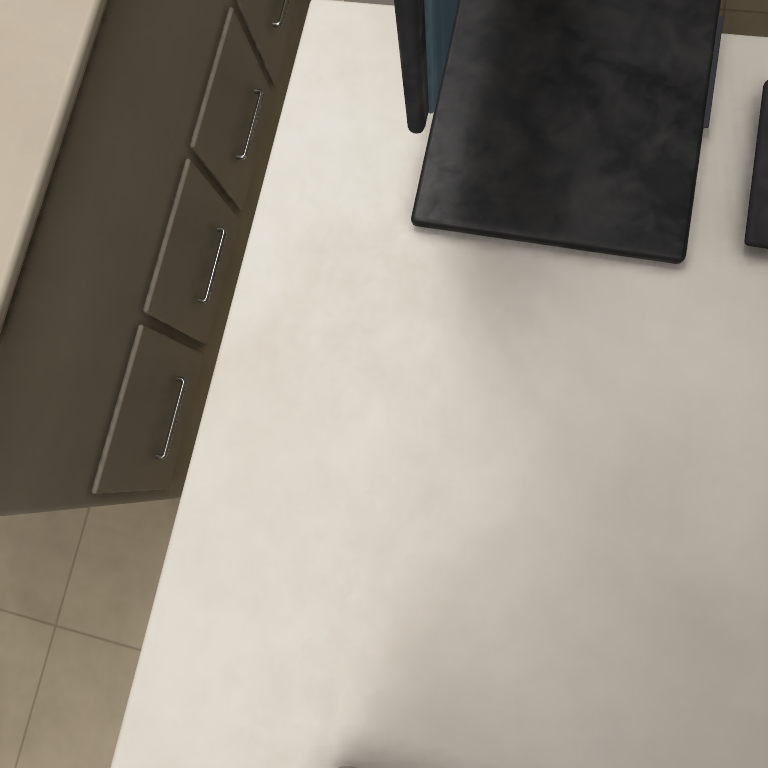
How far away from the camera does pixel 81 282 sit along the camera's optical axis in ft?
2.914

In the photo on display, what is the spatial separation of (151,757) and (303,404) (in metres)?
0.455

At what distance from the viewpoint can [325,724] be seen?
1.985ft

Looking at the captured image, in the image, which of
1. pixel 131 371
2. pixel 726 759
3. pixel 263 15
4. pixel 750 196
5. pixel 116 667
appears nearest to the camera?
pixel 726 759

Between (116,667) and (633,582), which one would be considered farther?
(116,667)

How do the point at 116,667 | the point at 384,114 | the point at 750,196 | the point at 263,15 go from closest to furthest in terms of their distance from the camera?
the point at 750,196
the point at 384,114
the point at 263,15
the point at 116,667

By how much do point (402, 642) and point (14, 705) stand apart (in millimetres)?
1427

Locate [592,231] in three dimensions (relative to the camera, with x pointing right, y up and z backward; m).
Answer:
(0.257, 0.188, -0.644)

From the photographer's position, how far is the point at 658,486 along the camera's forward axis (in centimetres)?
60.6

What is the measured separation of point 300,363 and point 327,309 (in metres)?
0.080

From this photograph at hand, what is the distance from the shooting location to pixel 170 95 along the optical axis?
102.4cm

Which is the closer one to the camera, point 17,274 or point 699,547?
point 699,547

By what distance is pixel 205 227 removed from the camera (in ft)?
3.993

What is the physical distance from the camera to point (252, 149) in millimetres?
1370

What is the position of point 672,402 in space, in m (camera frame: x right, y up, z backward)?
(0.342, -0.022, -0.619)

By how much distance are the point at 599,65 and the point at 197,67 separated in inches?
32.46

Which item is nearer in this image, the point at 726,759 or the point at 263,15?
the point at 726,759

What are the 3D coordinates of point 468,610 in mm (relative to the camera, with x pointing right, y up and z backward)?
(98, -263, -607)

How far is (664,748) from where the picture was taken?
56.2 centimetres

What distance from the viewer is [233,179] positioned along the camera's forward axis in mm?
1302

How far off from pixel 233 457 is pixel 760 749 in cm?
66.9

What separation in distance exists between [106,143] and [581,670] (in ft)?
3.433

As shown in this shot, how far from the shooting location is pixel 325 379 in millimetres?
673
